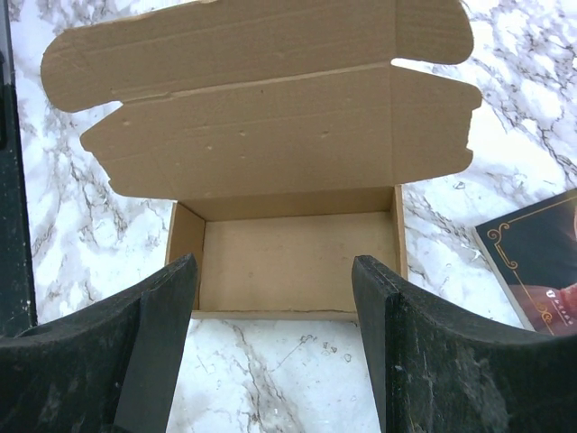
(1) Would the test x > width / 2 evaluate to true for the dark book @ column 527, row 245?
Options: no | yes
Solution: yes
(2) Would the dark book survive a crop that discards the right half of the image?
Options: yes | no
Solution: no
